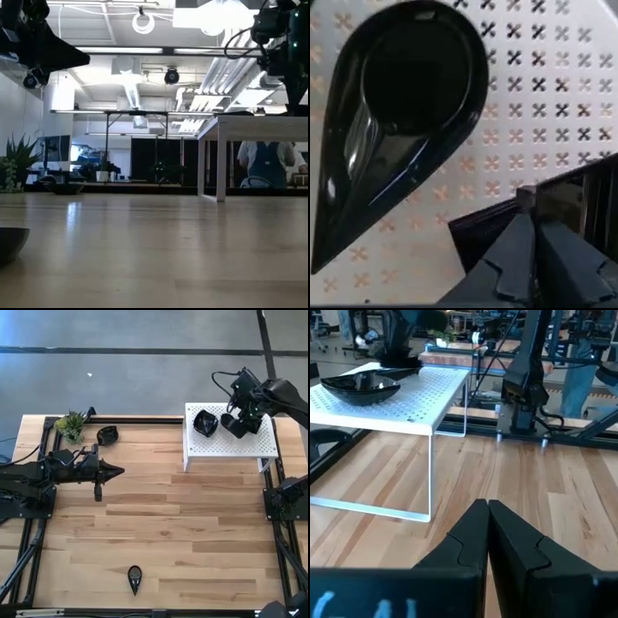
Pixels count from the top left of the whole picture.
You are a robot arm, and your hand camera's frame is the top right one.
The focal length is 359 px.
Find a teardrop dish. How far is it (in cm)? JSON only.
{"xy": [403, 116], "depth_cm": 12.9}
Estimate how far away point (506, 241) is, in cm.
8.3
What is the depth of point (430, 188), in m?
0.15
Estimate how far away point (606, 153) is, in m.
0.17
